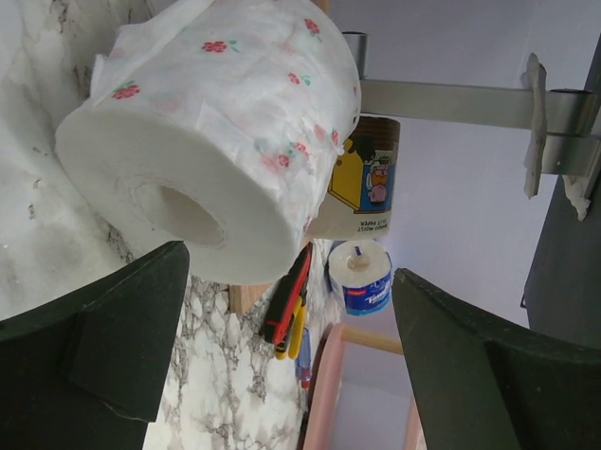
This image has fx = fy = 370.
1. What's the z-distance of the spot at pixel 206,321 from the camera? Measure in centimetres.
Looks like 30.2 cm.
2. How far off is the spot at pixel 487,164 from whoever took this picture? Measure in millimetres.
That's 539 mm.
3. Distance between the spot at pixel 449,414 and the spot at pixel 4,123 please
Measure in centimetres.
I get 18.2 cm.
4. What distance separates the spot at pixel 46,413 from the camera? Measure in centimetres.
Roughly 6.7 cm from the viewpoint.
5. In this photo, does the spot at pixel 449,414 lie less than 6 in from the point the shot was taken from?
Yep
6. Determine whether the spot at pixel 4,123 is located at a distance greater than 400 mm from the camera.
Nope
